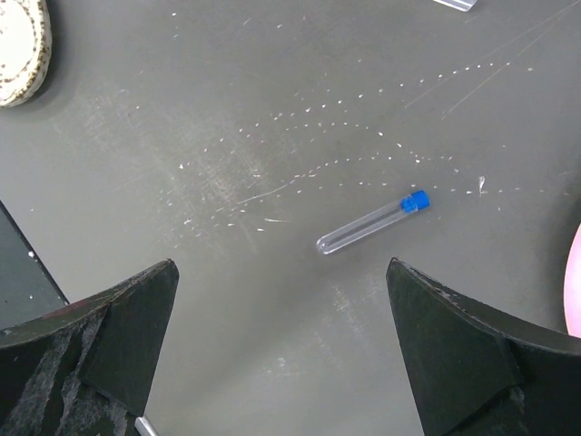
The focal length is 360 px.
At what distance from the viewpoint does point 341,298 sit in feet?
0.871

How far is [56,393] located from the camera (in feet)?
0.235

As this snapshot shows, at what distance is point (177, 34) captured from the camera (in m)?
0.260

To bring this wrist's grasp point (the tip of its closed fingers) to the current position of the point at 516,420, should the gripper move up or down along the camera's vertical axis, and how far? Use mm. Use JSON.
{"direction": "down", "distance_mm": 18}

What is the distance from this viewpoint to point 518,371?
0.066m

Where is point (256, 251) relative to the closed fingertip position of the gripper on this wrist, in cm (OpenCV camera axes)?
(-2.2, 0.2, 11.7)

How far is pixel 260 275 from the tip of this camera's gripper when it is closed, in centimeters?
12.1

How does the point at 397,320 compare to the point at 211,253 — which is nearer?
the point at 397,320

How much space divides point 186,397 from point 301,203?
0.575 feet

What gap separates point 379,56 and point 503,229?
0.154 meters

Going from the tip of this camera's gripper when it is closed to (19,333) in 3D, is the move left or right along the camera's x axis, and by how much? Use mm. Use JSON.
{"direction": "left", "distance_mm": 55}

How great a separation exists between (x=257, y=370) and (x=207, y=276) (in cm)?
8.1

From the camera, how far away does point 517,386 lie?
0.216ft

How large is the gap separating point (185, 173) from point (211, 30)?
106 millimetres

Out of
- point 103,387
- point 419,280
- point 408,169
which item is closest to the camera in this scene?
point 103,387

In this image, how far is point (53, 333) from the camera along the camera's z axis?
0.075 m

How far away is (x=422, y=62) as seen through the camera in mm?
254

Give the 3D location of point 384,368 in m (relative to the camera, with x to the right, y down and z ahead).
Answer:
(0.071, 0.111, 0.267)

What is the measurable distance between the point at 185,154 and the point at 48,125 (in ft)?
0.356

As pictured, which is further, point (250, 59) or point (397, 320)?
point (250, 59)

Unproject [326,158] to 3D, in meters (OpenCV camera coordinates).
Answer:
(0.026, -0.046, 0.260)

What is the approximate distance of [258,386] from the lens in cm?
27.2

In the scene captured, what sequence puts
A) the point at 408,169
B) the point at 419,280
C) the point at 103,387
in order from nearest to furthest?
the point at 103,387, the point at 419,280, the point at 408,169

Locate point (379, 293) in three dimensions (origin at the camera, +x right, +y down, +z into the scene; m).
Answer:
(0.067, 0.054, 0.264)

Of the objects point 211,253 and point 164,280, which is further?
point 211,253

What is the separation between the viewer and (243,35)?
0.258 m

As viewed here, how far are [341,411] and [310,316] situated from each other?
0.078 m
